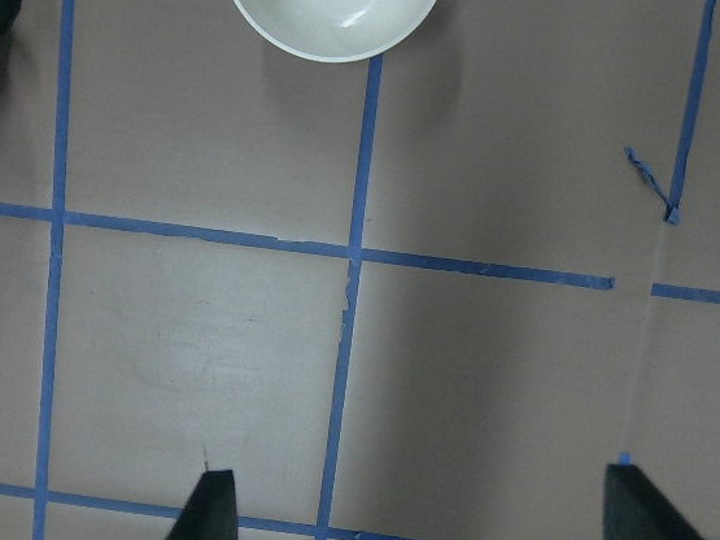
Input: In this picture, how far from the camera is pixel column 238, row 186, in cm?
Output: I'd say 47.2 centimeters.
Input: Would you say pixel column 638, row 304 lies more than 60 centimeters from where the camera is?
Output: No
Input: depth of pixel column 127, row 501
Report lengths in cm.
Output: About 51.0 centimeters from the camera.
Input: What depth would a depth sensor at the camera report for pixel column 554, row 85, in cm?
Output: Close to 45.4 centimeters.
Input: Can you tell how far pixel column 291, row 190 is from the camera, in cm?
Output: Close to 47.1 centimeters.
